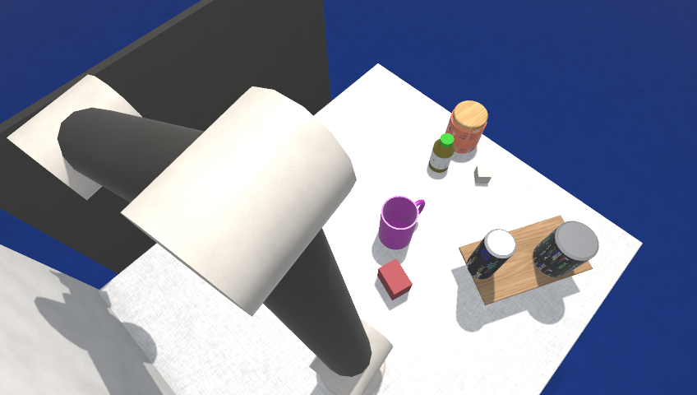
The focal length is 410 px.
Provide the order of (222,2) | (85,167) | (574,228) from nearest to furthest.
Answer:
(85,167)
(574,228)
(222,2)

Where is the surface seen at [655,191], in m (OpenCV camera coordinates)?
(1.261, -0.025, 1.685)

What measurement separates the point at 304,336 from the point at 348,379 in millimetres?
256

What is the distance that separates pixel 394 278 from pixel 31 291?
60.2 centimetres

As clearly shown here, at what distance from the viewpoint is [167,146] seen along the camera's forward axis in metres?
0.276

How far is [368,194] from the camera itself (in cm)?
96.8

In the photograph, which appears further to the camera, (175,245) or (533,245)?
(533,245)

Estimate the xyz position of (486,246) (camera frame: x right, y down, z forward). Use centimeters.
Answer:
(23.2, 8.2, 69.0)

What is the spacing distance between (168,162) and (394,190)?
0.746 metres

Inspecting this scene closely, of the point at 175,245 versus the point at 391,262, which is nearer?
the point at 175,245

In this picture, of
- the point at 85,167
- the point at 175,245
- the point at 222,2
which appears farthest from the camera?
the point at 222,2

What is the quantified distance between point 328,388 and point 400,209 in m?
0.382

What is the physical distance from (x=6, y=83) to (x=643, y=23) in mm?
3230

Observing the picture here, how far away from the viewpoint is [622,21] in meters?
2.135

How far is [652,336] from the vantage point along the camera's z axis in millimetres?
1429

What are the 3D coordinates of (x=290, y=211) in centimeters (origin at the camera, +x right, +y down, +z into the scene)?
(-3.2, 0.8, 22.8)

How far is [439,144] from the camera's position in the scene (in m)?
0.920

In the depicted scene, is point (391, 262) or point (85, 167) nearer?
point (85, 167)

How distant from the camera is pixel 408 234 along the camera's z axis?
2.751 ft

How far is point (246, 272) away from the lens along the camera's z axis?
0.705 ft

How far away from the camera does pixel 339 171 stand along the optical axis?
0.246 meters

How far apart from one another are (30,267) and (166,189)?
64.1 cm

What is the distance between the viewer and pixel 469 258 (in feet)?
2.587
